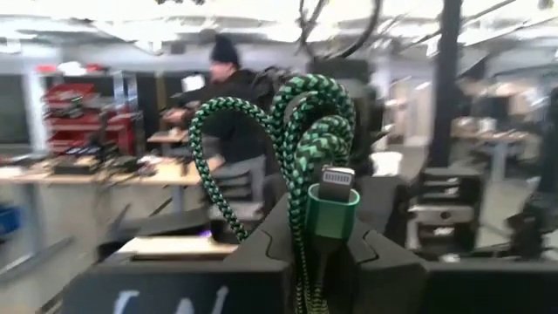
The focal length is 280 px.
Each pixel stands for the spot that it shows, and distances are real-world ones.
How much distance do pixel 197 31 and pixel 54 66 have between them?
2157 mm

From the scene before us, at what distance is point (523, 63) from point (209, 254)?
5.605 metres

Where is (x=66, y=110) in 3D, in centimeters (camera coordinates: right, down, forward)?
(-308.4, -70.5, 401.3)

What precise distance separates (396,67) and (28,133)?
567.3 centimetres

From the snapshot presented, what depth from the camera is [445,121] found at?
58.0 centimetres

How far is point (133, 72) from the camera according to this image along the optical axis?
429.4cm

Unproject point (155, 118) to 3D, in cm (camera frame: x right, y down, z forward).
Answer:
(-186.7, -61.2, 417.8)

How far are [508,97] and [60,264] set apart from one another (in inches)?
237.64

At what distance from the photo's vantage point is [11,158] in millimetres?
2105

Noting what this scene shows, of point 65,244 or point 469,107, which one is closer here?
point 65,244

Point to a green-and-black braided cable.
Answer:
(300, 122)

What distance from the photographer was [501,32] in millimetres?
4285

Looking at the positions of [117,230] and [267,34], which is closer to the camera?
[117,230]

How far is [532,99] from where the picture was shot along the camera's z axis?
4333mm

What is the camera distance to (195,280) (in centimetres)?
3.5

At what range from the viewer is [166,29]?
14.192 feet

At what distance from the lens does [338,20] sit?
4.178 meters

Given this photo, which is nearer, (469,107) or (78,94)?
(78,94)
